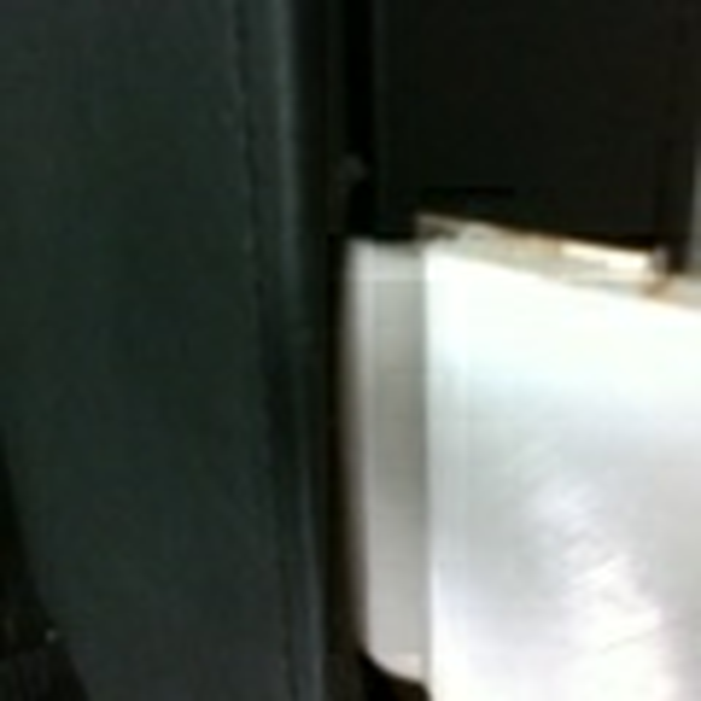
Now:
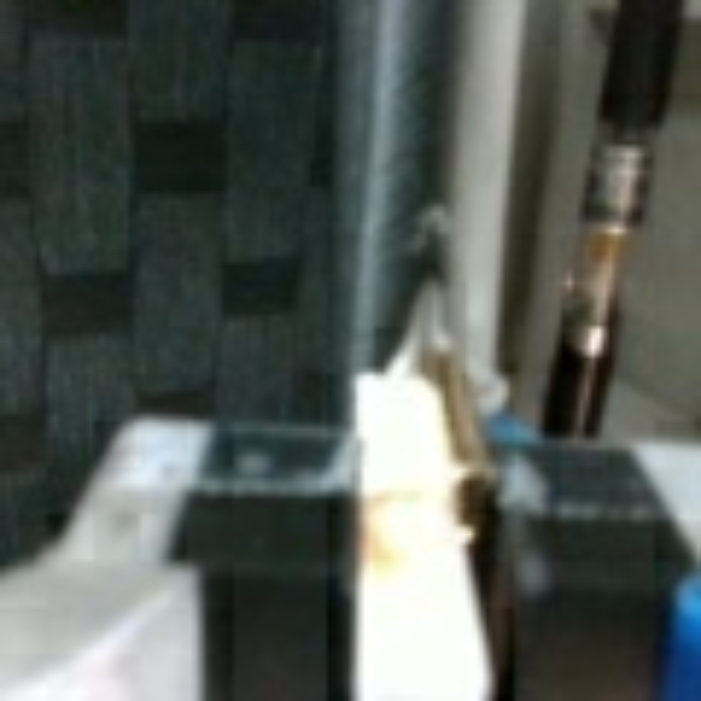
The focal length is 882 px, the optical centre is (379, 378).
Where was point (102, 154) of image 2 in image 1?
out of view
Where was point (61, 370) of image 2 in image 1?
out of view
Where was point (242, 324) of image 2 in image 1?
out of view
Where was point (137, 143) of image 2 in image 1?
out of view
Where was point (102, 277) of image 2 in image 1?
out of view
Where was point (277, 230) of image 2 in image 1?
out of view
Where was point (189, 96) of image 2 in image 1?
out of view
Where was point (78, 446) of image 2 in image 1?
out of view
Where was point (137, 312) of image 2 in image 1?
out of view
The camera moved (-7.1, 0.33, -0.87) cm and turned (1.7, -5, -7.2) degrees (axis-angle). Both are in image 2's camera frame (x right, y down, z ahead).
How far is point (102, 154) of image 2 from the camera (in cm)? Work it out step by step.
In image 1: out of view, so can't triangulate
Depth: about 33.3 cm
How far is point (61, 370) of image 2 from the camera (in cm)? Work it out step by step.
In image 1: out of view, so can't triangulate
Depth: about 37.0 cm
